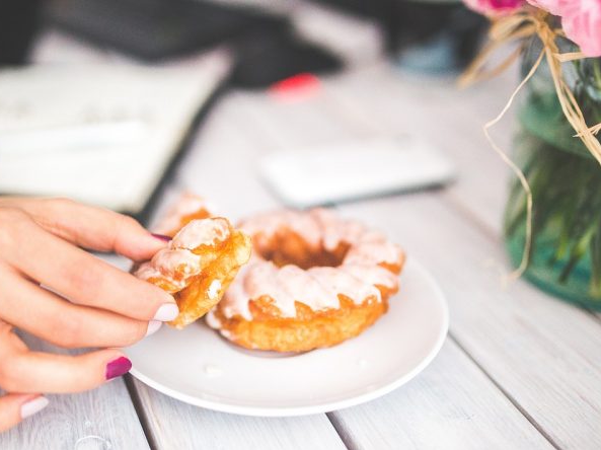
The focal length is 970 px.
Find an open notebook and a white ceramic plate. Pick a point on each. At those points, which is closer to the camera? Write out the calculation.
Open notebook: pixel (66, 130), depth ≈ 59.7 cm
White ceramic plate: pixel (300, 373), depth ≈ 41.6 cm
Comparison: 41.6 < 59.7
Answer: white ceramic plate
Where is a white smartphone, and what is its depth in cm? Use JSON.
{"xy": [355, 170], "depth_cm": 60.4}
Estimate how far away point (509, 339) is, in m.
0.463
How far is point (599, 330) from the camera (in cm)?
46.7
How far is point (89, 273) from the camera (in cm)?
38.1
